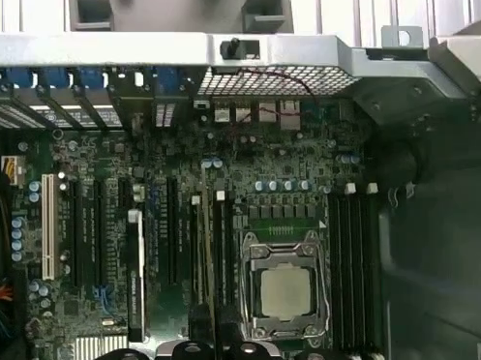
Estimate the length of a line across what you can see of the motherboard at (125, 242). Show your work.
True size ≈ 27.3 cm
Edge pixels: (11, 255), (330, 221)
Size in pixels = √((330 − 11)² + (255 − 221)²) = 321 px
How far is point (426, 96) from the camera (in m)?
0.231
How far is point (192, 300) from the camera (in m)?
0.328
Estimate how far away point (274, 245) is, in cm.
33.3
